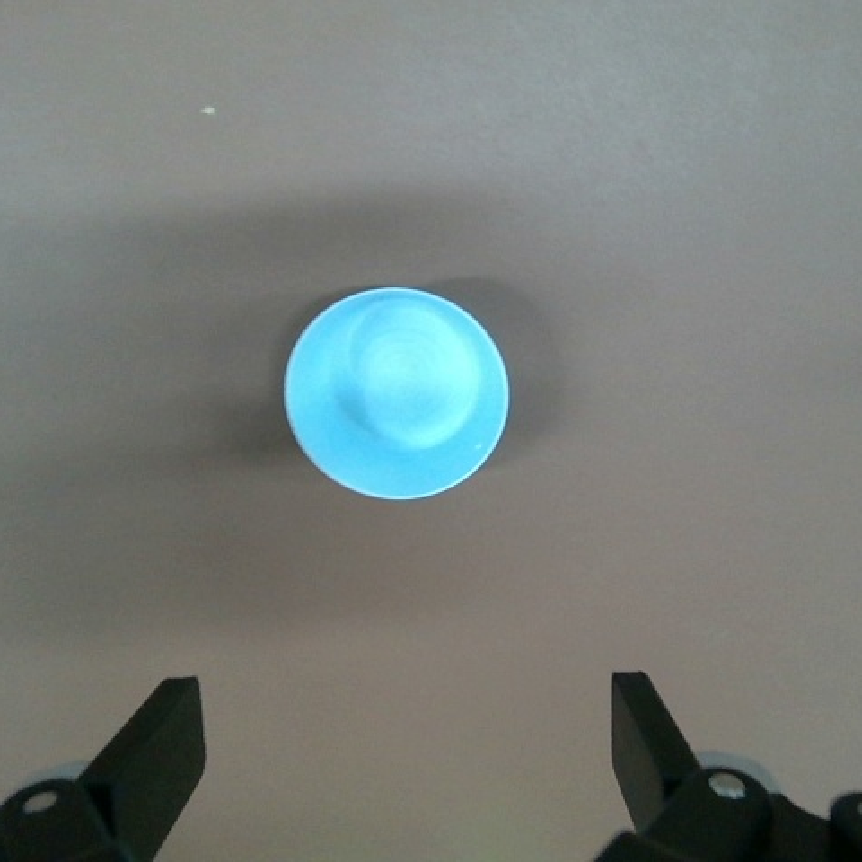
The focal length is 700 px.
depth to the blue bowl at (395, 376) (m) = 0.420
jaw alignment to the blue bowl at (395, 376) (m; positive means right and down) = -0.021, -0.064
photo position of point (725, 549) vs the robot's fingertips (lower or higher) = higher
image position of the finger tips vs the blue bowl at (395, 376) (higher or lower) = lower
